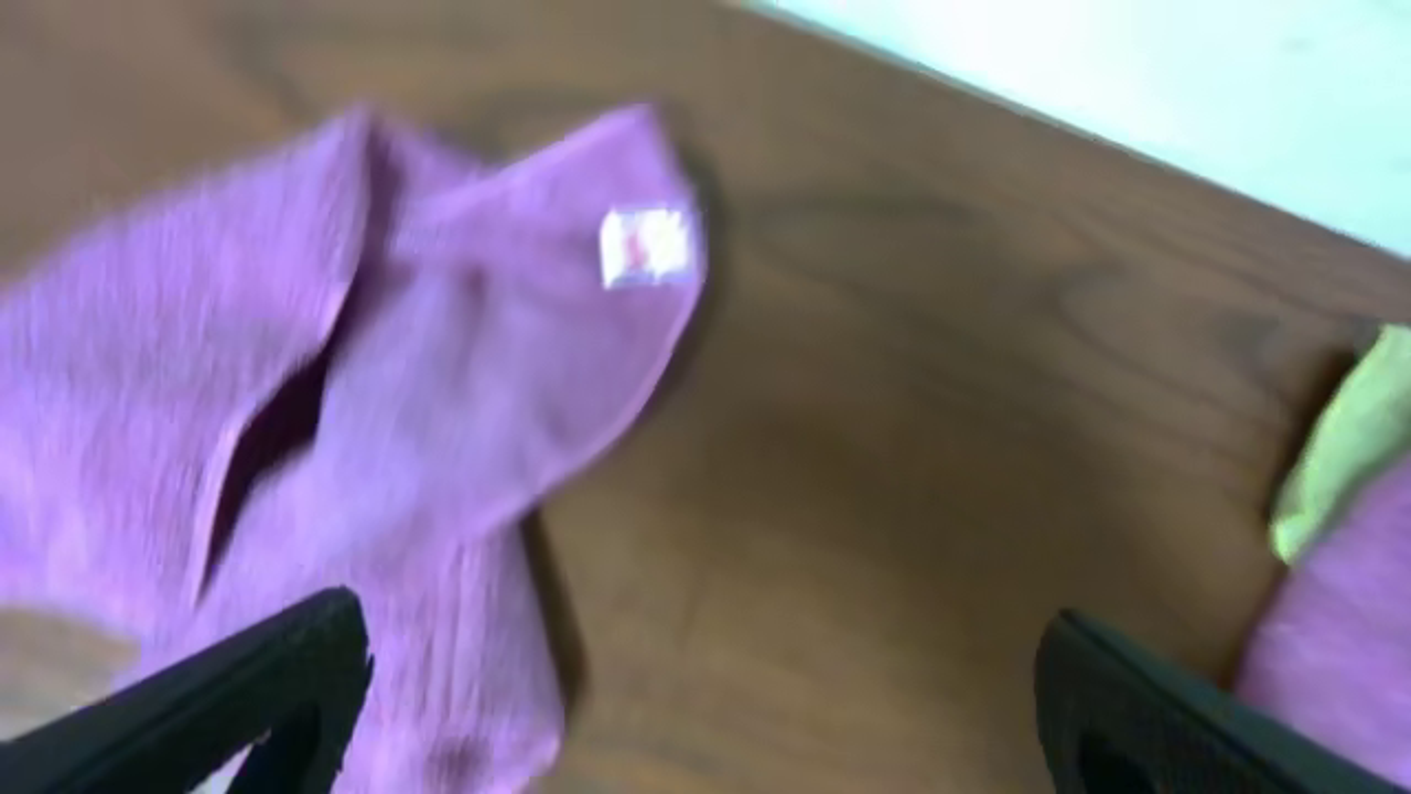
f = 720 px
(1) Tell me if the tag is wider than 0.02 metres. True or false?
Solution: True.
